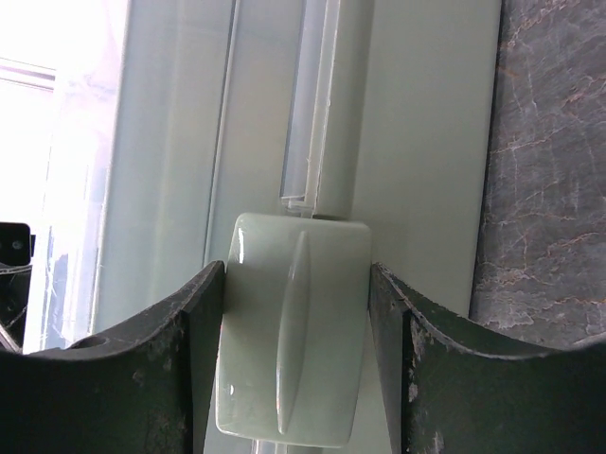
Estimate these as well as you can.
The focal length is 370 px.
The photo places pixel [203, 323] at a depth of 10.7 centimeters.
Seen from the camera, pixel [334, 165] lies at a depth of 16.4 centimeters.
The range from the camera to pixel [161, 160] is 15.6 centimeters.
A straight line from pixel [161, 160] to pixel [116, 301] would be 6.1 centimeters long.
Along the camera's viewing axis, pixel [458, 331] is 8.1 centimeters out.
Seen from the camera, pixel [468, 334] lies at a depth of 7.9 centimeters.
